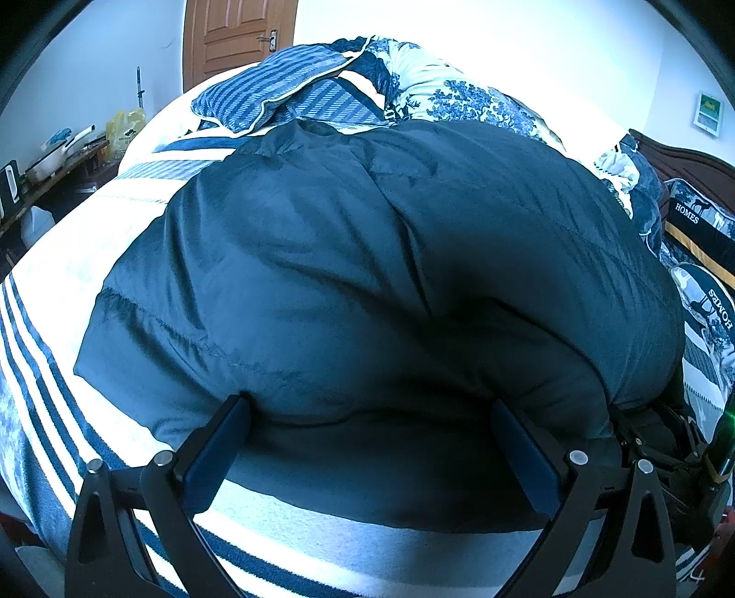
**Question:** The surface at (x=237, y=442) nearer to the lens than the surface at (x=357, y=91)? Return a boolean.
**Answer:** True

**Question:** Would you say the surface at (x=514, y=175) or the surface at (x=232, y=318) is farther from the camera?
**Answer:** The surface at (x=514, y=175).

**Question:** Find the real distance, not the image one, between the surface at (x=146, y=414) and the surface at (x=514, y=175). Measure in cm.
**Answer:** 22.8 centimetres.

**Question:** Estimate how far from the lens the surface at (x=459, y=236) is. Measure in cm.
**Answer:** 11.3 centimetres.

**Question:** Give me the range from the camera to the surface at (x=579, y=349). Measure in cm.
**Answer:** 9.7 centimetres.

**Question:** does the surface at (x=146, y=414) sit further than 4.4 centimetres away from the lens
Return a boolean.
**Answer:** True

**Question:** Estimate the true distance between the surface at (x=357, y=91) and the surface at (x=459, y=236). Measure in cm.
**Answer:** 72.5 centimetres.

